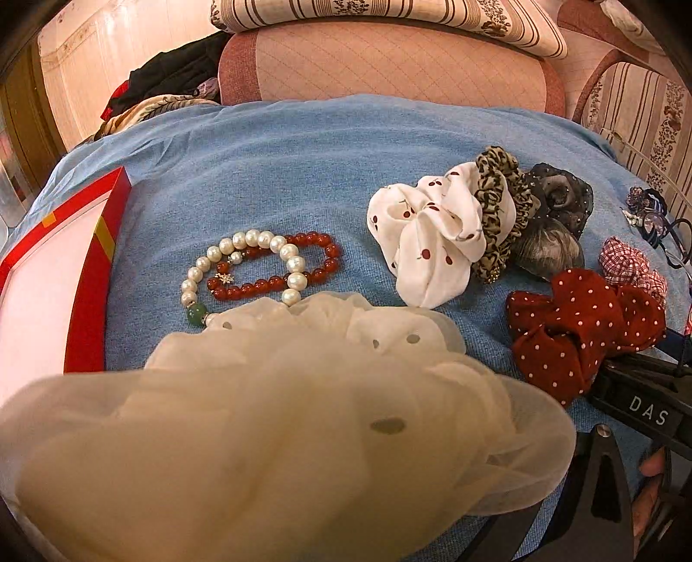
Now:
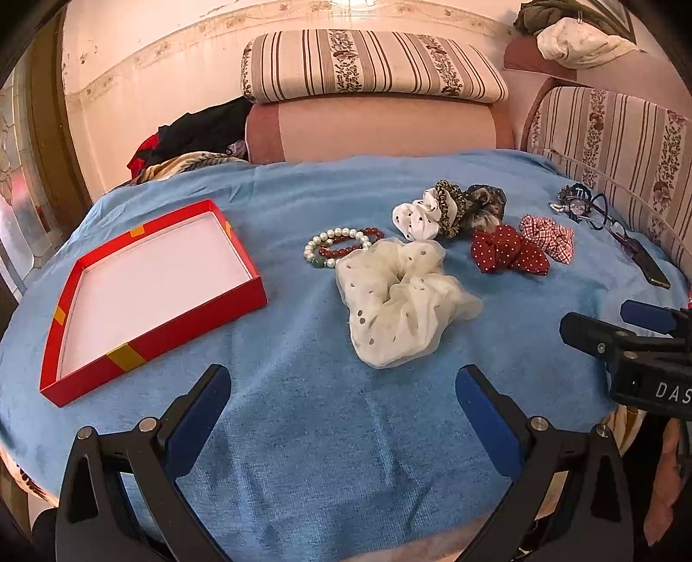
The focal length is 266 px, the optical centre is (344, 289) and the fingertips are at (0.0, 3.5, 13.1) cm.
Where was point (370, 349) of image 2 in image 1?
out of view
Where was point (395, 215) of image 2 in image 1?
[373, 211]
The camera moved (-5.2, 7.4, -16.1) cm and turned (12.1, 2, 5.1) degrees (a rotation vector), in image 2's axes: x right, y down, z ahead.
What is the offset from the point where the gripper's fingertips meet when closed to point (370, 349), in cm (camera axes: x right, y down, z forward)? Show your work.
Same point in image 1: out of view, so can't triangulate
Depth by eye ≈ 16.4 cm
Right of the camera = (x - centre x) * depth / focal length = (370 - 344) * 16.4 / 266 = 1.6 cm
Down from the camera = (y - centre y) * depth / focal length = (349 - 289) * 16.4 / 266 = 3.7 cm
From the fingertips = (right, down, depth) - fingertips = (1.6, 3.7, 16.4) - (0.0, 3.5, 13.1) = (1.6, 0.2, 3.3) cm
Between the fingers? no
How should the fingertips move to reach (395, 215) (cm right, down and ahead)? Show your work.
Same point in image 1: (373, 211)
Lens distortion: small
Without the rotation = (373, 211) rotated by (-12.1, -2, -5.1) degrees = (358, 268)
Shift in y = 268 - 215 = 53 px
Pixels from centre = 268 - 289 = -21 px
Depth = (focal length * move down - pixels from centre * move ahead) / shift = (266 * 7.4 - (-21) * (-16.1)) / 53 = (1968.4 - 338.1) / 53 = 1630.3 / 53 = 30.8 cm
Right of the camera ≈ 6.1 cm
Down from the camera ≈ -9.0 cm
From the fingertips = (right, down, depth) - fingertips = (6.1, -9.0, 30.8) - (0.0, 3.5, 13.1) = (6.1, -12.5, 17.7) cm
Between the fingers? no
